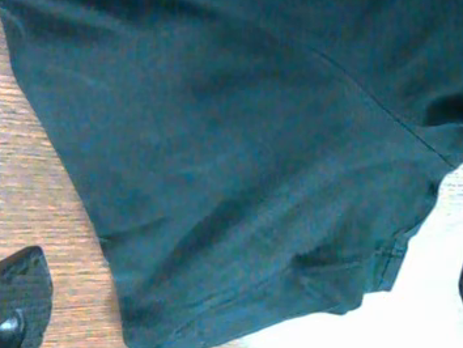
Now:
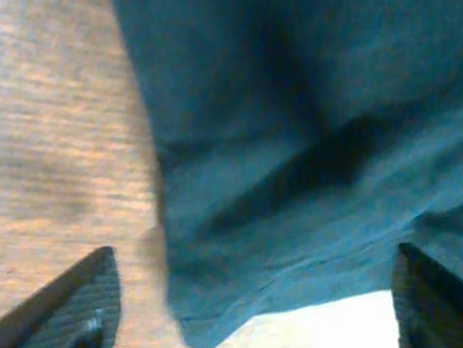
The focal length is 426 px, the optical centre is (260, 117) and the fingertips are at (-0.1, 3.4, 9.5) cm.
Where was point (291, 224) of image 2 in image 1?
[195, 274]
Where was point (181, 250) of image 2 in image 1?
[129, 303]
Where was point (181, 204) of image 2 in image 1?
[125, 272]
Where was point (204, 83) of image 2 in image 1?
[123, 196]
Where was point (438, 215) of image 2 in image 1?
[304, 255]
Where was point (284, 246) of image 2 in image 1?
[195, 290]
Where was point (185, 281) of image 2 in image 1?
[134, 325]
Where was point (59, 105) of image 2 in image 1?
[45, 221]
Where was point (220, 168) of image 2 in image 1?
[143, 245]
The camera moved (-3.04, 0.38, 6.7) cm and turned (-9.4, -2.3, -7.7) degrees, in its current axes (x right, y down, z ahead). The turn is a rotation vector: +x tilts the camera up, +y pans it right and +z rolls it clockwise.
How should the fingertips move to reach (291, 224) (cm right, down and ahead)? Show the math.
Same point in image 1: (195, 274)
Lens distortion: small
Without the rotation = (195, 274) rotated by (9.4, 2.3, 7.7) degrees = (200, 190)
Parallax in x = 200 - 291 = -91 px
Pixels from centre = 200 - 260 = -60 px
Depth = (focal length * move right - pixels from centre * move ahead) / parallax = (426 * (-3.04) - (-60) * 6.7) / (-91) = (-1295.04 - (-402)) / (-91) = -893.04 / (-91) = 9.8 cm
Right of the camera = (x - centre x) * depth / focal length = (291 - 260) * 9.8 / 426 = 0.7 cm
Down from the camera = (y - centre y) * depth / focal length = (224 - 117) * 9.8 / 426 = 2.5 cm
From the fingertips = (right, down, depth) - fingertips = (0.7, 2.5, 9.8) - (-0.1, 3.4, 9.5) = (0.8, -0.9, 0.3) cm
If I closed now, would that point be between the fingertips? maybe
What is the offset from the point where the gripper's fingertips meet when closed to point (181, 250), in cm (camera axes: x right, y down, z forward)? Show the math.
Same point in image 1: (129, 303)
Lens distortion: small
Without the rotation = (129, 303) rotated by (9.4, 2.3, 7.7) degrees = (136, 207)
Parallax in x = 136 - 181 = -45 px
Pixels from centre = 136 - 260 = -124 px
Depth = (focal length * move right - pixels from centre * move ahead) / parallax = (426 * (-3.04) - (-124) * 6.7) / (-45) = (-1295.04 - (-830.8)) / (-45) = -464.24 / (-45) = 10.3 cm
Right of the camera = (x - centre x) * depth / focal length = (181 - 260) * 10.3 / 426 = -1.9 cm
Down from the camera = (y - centre y) * depth / focal length = (250 - 117) * 10.3 / 426 = 3.2 cm
From the fingertips = (right, down, depth) - fingertips = (-1.9, 3.2, 10.3) - (-0.1, 3.4, 9.5) = (-1.8, -0.2, 0.8) cm
If I closed now, would that point be between the fingertips? maybe
